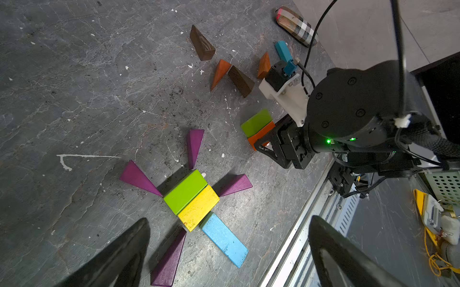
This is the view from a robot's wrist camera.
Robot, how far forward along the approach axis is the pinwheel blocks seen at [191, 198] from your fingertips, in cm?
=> Along where the gripper points, the separation between its tips and the pinwheel blocks seen at [191, 198] is 10.8 centimeters.
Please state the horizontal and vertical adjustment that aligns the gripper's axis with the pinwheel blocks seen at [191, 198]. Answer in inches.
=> Aligning the claw with the pinwheel blocks seen at [191, 198] in the end effector's frame takes 2.1 inches left and 3.6 inches down.
